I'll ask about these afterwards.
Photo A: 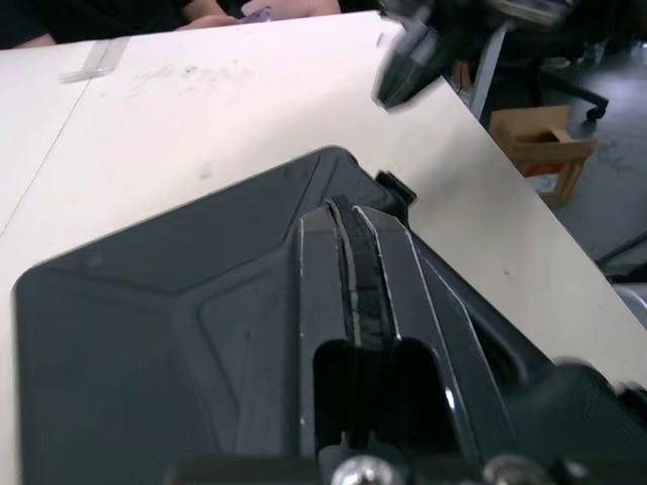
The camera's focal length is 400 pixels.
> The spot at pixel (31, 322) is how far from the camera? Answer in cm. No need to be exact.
22
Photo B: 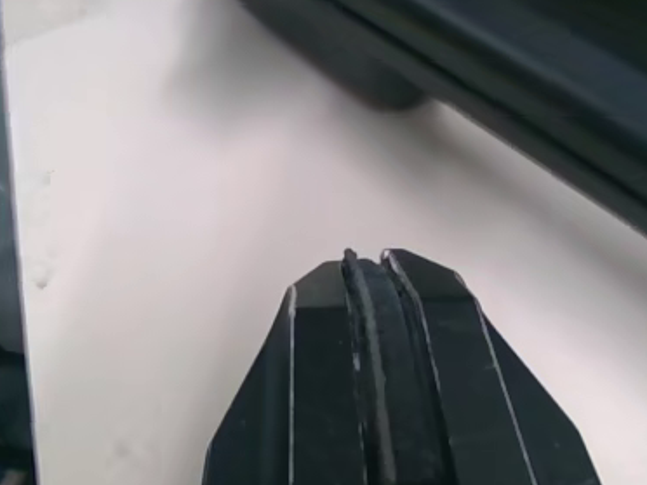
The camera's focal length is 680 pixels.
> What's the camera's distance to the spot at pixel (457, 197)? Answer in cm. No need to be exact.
13
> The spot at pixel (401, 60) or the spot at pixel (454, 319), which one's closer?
spot at pixel (454, 319)
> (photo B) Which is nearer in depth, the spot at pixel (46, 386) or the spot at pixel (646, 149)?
spot at pixel (646, 149)
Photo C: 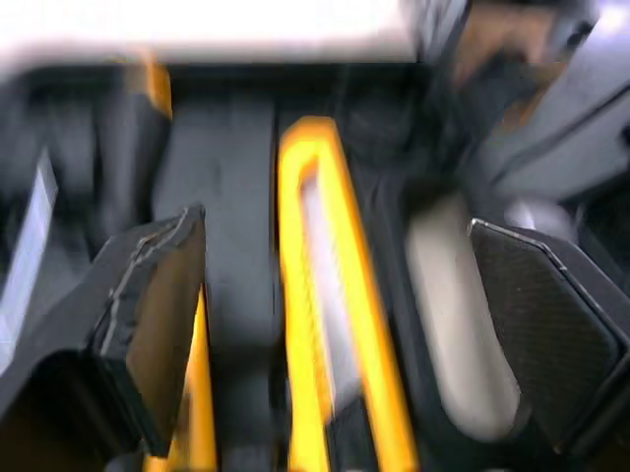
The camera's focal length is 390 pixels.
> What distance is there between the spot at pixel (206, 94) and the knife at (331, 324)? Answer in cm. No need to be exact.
12
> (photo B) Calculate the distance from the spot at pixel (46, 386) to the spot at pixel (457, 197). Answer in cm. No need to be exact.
8
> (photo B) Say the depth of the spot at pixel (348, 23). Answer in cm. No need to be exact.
13
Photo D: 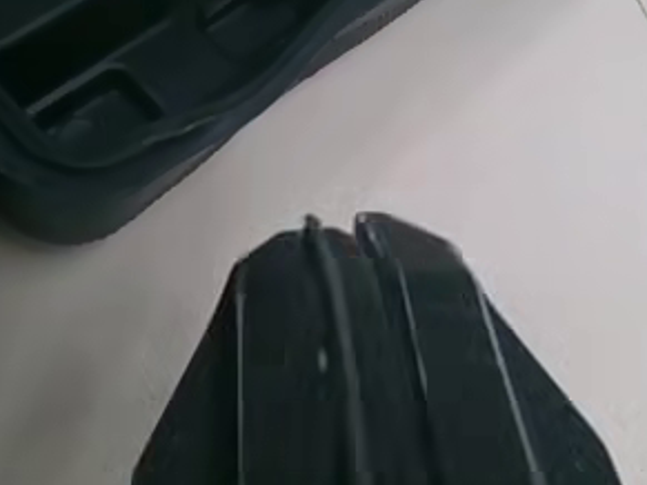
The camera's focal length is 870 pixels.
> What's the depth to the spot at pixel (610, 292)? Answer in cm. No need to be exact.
18
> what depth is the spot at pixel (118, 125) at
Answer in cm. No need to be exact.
14
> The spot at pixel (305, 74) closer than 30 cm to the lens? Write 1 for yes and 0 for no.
1
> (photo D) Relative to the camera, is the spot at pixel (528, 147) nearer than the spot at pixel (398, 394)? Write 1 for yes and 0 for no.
0
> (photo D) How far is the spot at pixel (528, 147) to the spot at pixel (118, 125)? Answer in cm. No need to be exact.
9
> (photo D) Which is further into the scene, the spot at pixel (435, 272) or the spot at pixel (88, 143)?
spot at pixel (88, 143)
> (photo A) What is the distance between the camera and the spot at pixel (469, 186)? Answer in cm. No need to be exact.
31
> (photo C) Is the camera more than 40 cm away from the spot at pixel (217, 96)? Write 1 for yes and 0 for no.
0
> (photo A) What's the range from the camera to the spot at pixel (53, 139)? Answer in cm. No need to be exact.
44
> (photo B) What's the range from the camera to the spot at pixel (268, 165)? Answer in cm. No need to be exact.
15
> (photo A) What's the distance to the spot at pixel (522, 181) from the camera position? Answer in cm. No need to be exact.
31
